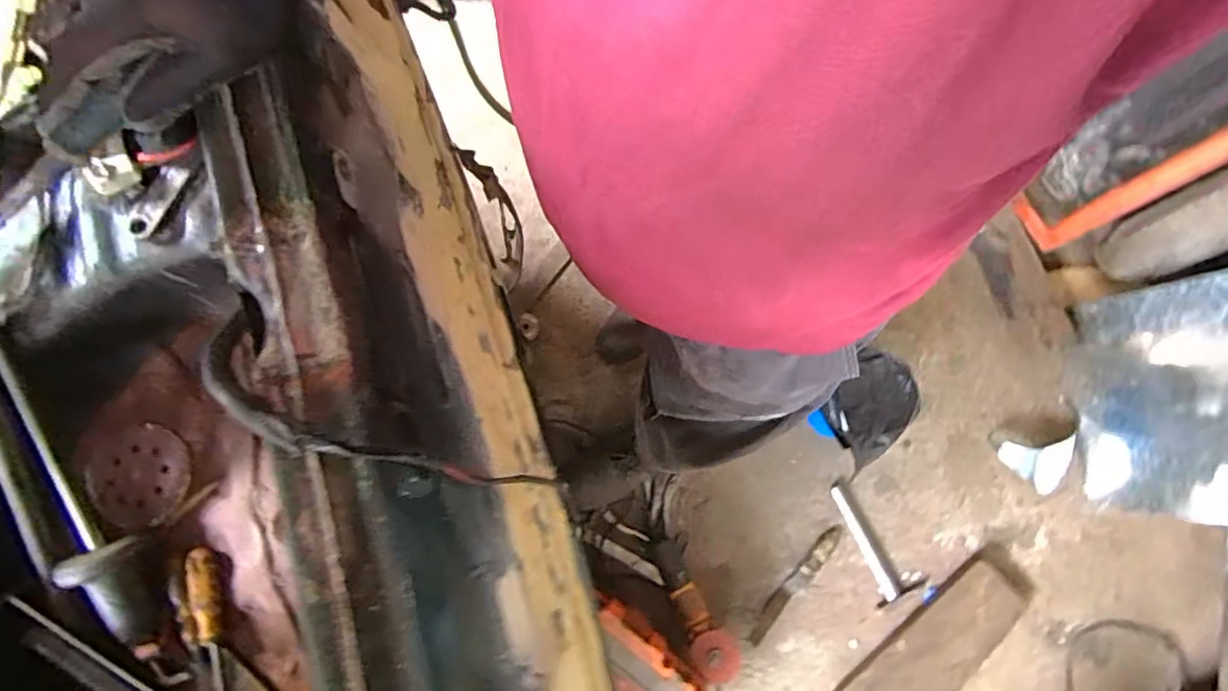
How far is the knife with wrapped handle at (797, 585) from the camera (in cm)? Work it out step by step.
Opposite edges: (842, 526), (748, 640)
True size ≈ 32.1 cm
Apparent size = √((842 - 748)² + (640 - 526)²) = 148 px
Focal length ≈ 600 px
Distance = focal length · true size / apparent size = 600 · 32.1 / 148 = 130.1 cm
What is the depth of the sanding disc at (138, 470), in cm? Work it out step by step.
Opposite edges: (138, 424), (137, 529)
True size ≈ 12.6 cm
Apparent size = √((138 - 137)² + (529 - 424)²) = 105 px
Distance = focal length · true size / apparent size = 600 · 12.6 / 105 = 72.0 cm
